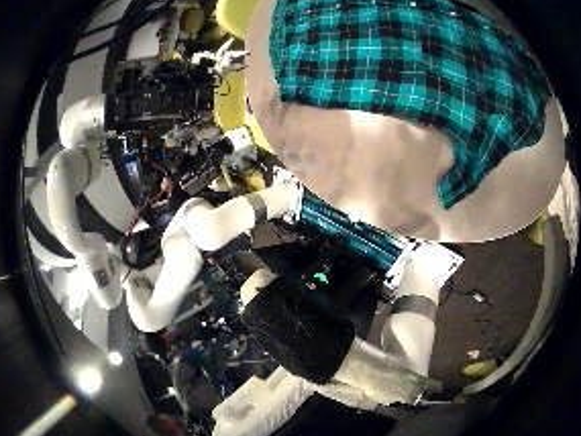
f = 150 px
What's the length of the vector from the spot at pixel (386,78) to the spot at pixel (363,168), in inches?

roughly 6.5 in

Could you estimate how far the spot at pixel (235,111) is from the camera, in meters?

Close to 0.836 m.

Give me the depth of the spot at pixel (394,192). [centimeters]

It's about 23.8 cm away.

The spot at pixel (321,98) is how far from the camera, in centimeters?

Roughly 24.3 cm.

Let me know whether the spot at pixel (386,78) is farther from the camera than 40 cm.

No.

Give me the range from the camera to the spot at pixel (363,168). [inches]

That's 10.3 in.

